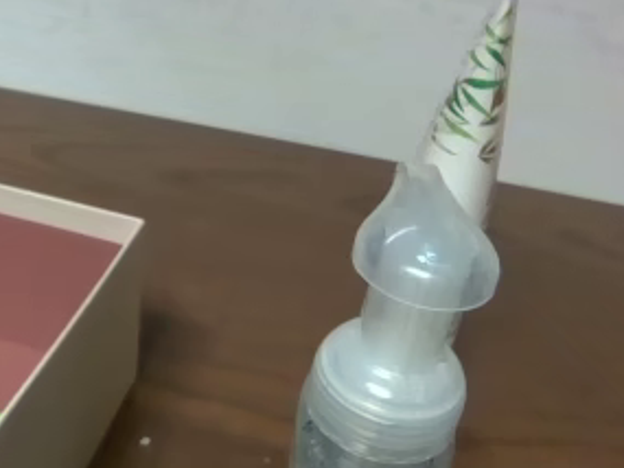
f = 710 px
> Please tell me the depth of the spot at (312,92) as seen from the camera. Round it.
0.59 meters
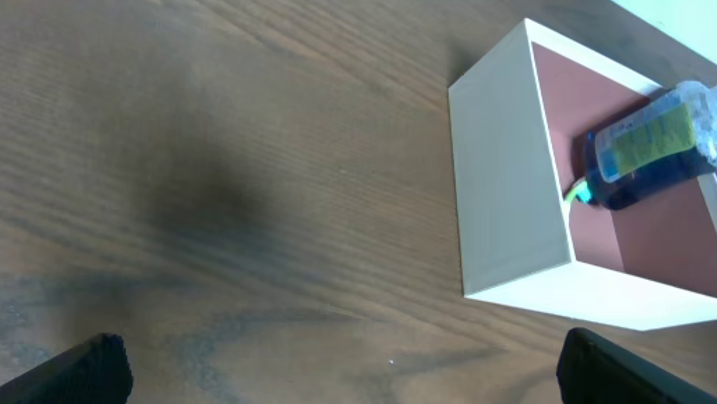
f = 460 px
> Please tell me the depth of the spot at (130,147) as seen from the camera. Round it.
0.25 meters
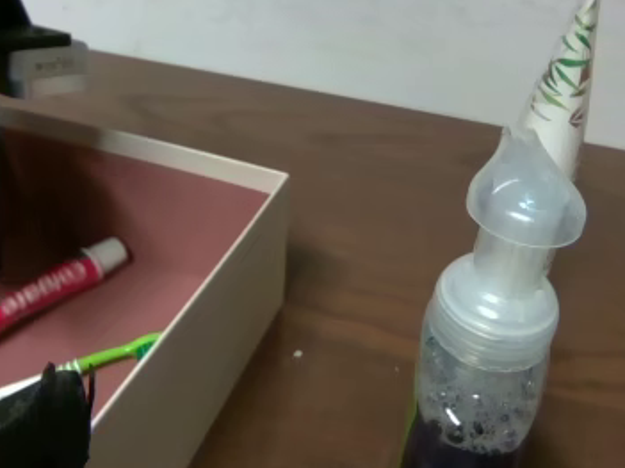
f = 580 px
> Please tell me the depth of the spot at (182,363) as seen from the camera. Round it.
0.23 meters
